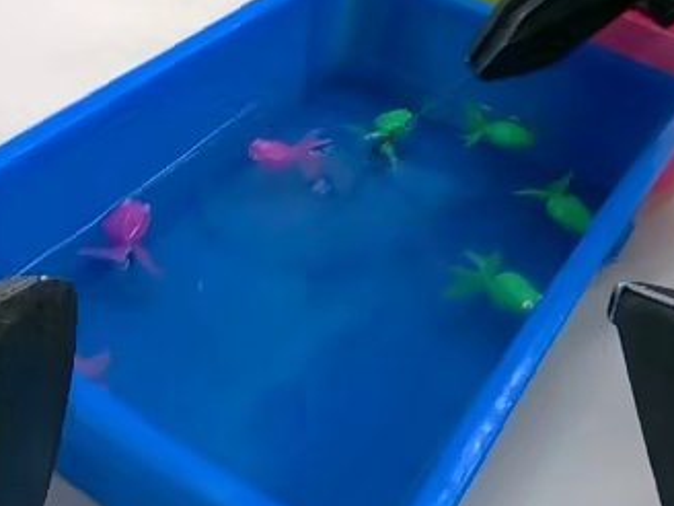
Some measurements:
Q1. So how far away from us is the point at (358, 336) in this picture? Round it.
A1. About 0.30 m.

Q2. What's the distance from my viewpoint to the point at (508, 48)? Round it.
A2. 0.33 m, roughly.

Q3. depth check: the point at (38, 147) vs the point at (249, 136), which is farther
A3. It's the point at (249, 136).

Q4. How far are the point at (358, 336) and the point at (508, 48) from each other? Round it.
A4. It's about 0.13 m.

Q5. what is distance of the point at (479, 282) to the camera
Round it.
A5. Around 0.33 m.

